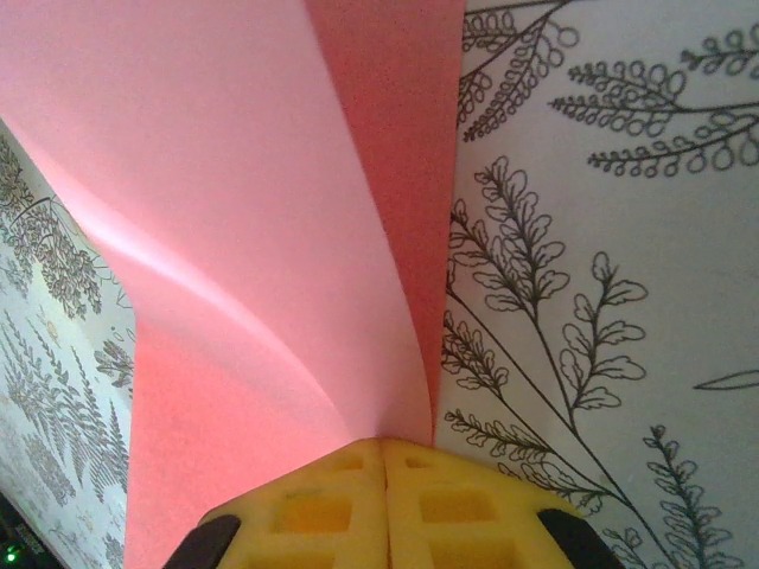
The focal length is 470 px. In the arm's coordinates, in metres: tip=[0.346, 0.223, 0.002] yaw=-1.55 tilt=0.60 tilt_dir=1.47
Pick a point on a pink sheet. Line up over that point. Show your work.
Pink sheet: pixel (183, 123)
Spot straight below the gripper: (388, 460)
Gap right in the picture ≈ -0.038 m
Gap up in the picture ≈ 0.065 m
Picture right, in the arm's axes = (cos(yaw), sin(yaw)) = (cos(-1.55), sin(-1.55)) = (0.021, -1.000)
Picture up, in the arm's axes = (-sin(yaw), cos(yaw)) = (1.000, 0.021)
Move = gap right * picture right + gap up * picture up = -0.038 * (0.021, -1.000) + 0.065 * (1.000, 0.021) = (0.064, 0.039) m
New position = tip + move = (0.346, 0.223) + (0.064, 0.039) = (0.410, 0.262) m
Distance to move = sqrt(0.064^2 + 0.039^2) = 0.075 m
Lined up to begin with (within 0.02 m)? 0.075 >= 0.02, so no
